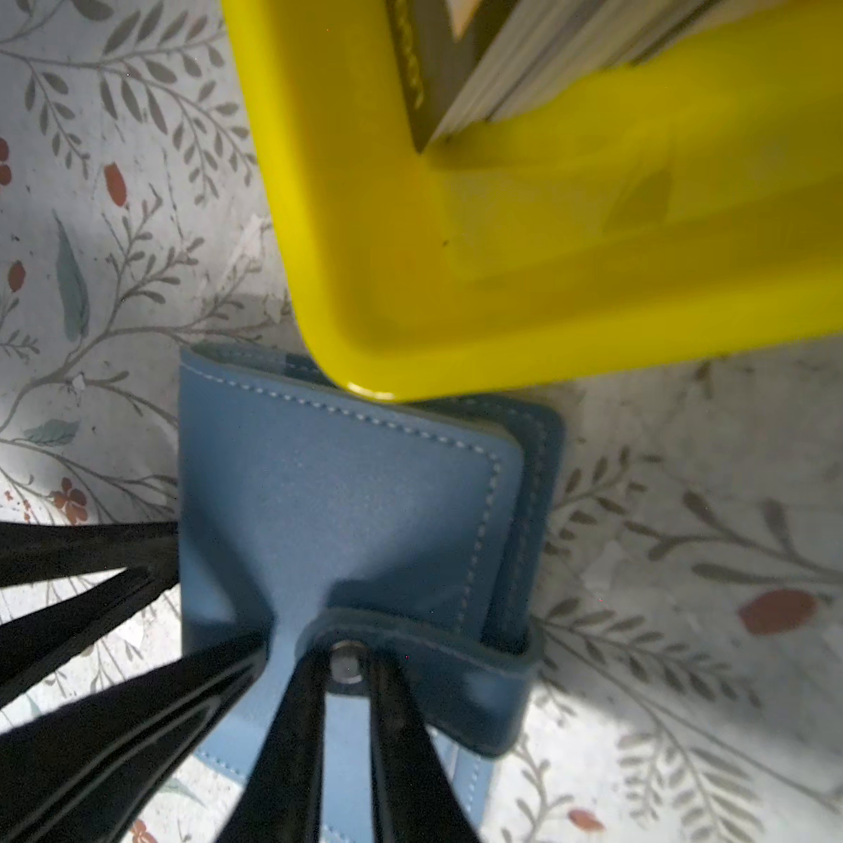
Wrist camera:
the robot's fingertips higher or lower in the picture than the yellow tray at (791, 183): lower
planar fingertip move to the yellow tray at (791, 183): right by 60 mm; up by 85 mm
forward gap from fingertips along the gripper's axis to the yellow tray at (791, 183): 9 mm
